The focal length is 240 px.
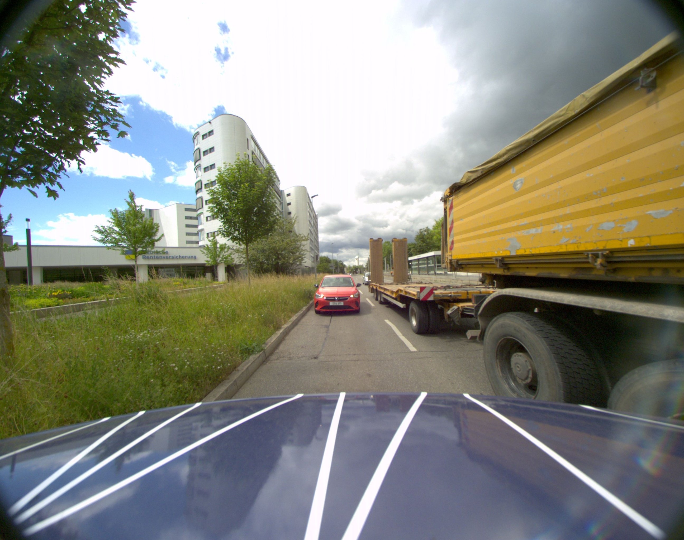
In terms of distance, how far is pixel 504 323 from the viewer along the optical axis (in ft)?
9.16

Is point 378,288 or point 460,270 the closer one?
point 460,270

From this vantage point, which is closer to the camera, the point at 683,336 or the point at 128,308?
the point at 683,336

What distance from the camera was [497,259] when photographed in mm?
2361

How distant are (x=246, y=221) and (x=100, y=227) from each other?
1114 centimetres

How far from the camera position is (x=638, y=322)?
1.64m

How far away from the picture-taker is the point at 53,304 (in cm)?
1059

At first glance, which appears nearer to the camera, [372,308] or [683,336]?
[683,336]

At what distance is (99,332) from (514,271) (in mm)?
6640

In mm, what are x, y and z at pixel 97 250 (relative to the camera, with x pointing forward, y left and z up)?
(30545, 31243, 2755)

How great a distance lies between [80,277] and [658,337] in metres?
70.0

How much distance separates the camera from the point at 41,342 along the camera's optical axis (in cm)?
451

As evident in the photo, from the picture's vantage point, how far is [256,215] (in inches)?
445

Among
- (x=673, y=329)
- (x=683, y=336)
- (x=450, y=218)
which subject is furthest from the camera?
(x=450, y=218)

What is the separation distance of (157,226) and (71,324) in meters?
13.5

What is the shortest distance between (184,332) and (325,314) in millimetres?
4503

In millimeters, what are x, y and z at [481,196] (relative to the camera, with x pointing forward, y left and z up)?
(2590, -1491, 823)

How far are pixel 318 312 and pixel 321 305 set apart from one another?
30 cm

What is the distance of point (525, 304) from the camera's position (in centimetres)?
301

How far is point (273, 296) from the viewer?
8504 millimetres

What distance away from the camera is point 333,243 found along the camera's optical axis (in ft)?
185

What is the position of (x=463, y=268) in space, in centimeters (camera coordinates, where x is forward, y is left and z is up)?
(305, -153, 5)

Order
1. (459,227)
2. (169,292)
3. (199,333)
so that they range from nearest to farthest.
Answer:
1. (459,227)
2. (199,333)
3. (169,292)
